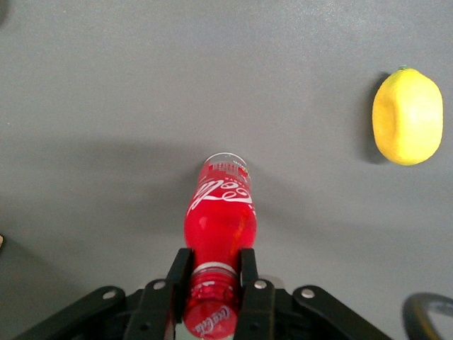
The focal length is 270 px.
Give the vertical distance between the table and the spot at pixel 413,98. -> Approx. 4.4 centimeters
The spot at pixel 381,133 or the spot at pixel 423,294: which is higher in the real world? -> The spot at pixel 381,133
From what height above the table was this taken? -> Approx. 27.6 centimeters
